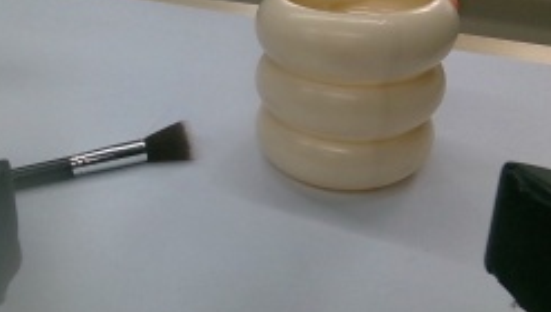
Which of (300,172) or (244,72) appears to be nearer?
(300,172)

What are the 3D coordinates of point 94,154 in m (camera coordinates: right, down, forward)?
(-0.109, -0.001, 0.280)

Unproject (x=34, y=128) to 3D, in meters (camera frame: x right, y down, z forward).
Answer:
(-0.171, -0.020, 0.323)

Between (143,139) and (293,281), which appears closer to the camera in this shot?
(293,281)

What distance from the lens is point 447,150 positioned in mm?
316

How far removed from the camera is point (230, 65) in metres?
0.42

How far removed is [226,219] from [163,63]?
0.704 ft

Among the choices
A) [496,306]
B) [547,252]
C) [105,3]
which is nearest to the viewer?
[547,252]

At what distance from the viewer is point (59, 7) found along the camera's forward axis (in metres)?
0.55

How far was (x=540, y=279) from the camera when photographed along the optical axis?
3.10 inches

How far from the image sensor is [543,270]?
0.255 feet

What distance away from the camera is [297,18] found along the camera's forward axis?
23.6 cm

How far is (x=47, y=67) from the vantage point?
408mm

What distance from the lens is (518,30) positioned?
4.746ft

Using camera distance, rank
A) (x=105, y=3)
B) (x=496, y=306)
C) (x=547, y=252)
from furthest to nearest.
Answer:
1. (x=105, y=3)
2. (x=496, y=306)
3. (x=547, y=252)

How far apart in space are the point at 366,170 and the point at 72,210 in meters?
0.16

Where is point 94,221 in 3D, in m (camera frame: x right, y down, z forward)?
(-0.096, 0.035, 0.248)

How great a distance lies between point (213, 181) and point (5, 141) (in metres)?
0.15

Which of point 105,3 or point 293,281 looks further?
point 105,3

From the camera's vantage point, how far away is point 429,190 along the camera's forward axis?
0.28 m

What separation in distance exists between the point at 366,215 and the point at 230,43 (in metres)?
0.26

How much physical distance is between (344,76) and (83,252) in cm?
15.3

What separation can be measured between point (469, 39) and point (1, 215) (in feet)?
1.74
